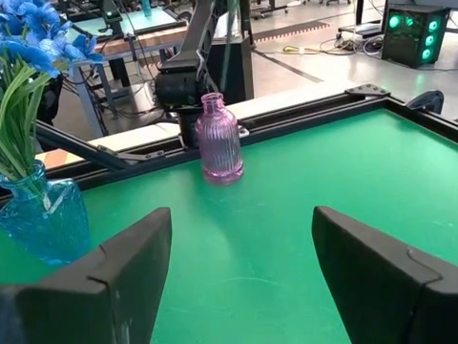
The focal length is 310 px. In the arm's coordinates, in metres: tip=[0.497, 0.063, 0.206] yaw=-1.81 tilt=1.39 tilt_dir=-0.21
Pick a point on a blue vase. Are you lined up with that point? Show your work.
Blue vase: pixel (50, 219)
Where the gripper would land if it went straight down: below the image
Error right in the image ≈ -0.206 m
Error up in the image ≈ 0.173 m
Image right, in the arm's axes = (cos(yaw), sin(yaw)) = (cos(-1.81), sin(-1.81)) = (-0.237, -0.972)
Image up, in the arm's axes = (-sin(yaw), cos(yaw)) = (0.972, -0.237)
Move = error right × image right + error up × image up = -0.206 × (-0.237, -0.972) + 0.173 × (0.972, -0.237) = (0.217, 0.159) m
Target = tip + move = (0.497, 0.063) + (0.217, 0.159) = (0.714, 0.222) m
Length of the move = √(0.217² + 0.159²) = 0.269 m
Lined up (within 0.02 m)? 0.269 ≥ 0.02, so no
